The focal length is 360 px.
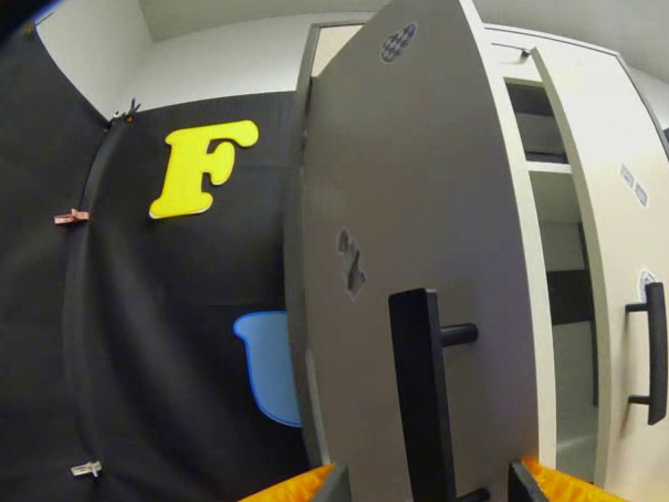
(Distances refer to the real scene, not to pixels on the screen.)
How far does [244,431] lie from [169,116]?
103.3 cm

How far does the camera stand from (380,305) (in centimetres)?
23.3

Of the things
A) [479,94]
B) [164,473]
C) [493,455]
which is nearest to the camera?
[493,455]

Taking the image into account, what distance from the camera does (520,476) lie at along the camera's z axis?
92mm

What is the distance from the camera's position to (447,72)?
0.19 m

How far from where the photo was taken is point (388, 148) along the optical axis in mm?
239

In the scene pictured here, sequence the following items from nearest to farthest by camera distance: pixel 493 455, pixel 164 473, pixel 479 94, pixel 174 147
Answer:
1. pixel 493 455
2. pixel 479 94
3. pixel 164 473
4. pixel 174 147

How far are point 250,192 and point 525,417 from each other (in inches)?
34.86

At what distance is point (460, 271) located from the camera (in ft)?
0.54

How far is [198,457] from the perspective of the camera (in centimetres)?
72.5

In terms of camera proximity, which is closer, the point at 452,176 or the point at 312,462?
the point at 452,176

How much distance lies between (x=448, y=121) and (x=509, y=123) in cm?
4.2

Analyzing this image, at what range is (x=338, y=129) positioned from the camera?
32.6 centimetres

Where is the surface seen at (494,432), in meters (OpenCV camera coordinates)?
(0.070, 0.094, 0.129)

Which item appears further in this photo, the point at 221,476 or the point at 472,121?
the point at 221,476

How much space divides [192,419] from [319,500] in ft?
2.74

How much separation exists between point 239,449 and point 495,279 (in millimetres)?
872

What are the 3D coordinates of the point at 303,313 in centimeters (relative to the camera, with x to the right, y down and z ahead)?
(-3.4, 7.2, 36.3)

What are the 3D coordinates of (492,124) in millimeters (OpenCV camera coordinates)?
(72, -74, 152)

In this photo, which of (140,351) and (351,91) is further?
(140,351)

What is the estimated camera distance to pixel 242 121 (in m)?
0.97

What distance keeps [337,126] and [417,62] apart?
0.406ft

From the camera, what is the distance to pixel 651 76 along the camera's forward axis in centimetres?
121.0
